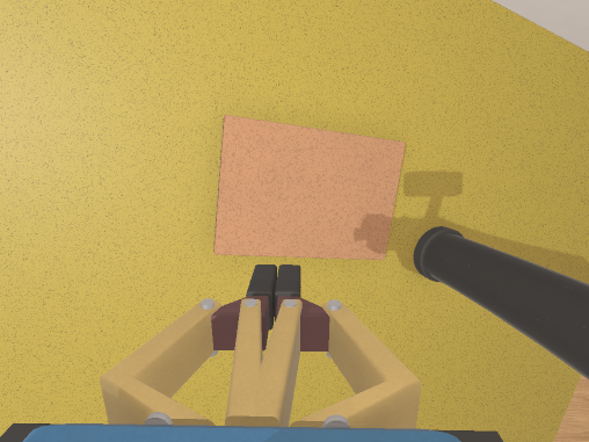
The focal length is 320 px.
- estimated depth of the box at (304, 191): 17.2 inches
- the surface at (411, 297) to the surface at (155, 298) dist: 15.7 inches
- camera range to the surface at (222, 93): 15.8 inches
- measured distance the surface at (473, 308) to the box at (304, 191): 15.8 inches
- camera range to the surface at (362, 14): 16.8 inches
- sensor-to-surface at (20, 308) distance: 15.5 inches
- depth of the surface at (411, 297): 21.6 inches
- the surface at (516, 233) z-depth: 22.8 inches
